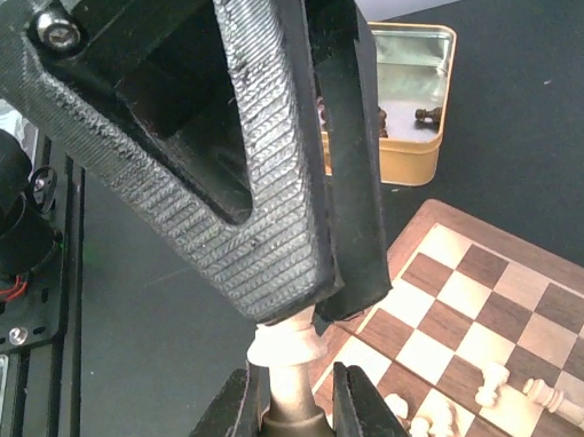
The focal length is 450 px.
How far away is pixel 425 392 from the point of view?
0.30 m

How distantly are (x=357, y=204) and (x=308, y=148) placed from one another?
36mm

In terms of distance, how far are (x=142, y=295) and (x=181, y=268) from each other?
42 millimetres

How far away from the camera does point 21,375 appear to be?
361 mm

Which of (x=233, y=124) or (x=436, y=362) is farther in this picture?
(x=436, y=362)

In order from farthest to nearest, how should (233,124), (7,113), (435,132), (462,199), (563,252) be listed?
(7,113) > (435,132) > (462,199) > (563,252) > (233,124)

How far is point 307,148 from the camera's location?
0.07 metres

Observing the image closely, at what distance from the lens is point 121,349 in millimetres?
366

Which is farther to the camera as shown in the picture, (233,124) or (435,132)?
(435,132)

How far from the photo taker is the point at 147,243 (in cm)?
43.1

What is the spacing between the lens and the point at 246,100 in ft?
0.23

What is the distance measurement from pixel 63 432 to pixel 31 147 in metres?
0.35

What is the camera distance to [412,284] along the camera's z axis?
34.5 cm

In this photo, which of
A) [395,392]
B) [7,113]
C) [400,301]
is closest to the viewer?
[395,392]

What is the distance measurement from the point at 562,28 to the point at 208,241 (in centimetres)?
64.0

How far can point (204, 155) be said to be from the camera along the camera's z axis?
4.85 inches

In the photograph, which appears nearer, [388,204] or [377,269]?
[377,269]

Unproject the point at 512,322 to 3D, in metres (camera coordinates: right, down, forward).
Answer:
(0.157, 0.074, 0.318)

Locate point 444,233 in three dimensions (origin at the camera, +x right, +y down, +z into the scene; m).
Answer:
(0.125, 0.013, 0.369)

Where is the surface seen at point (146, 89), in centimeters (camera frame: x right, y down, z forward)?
(-3.7, -3.2, 11.3)

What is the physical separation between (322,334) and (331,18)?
265mm

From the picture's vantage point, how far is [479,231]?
1.205 ft

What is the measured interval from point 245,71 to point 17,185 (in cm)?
35.3
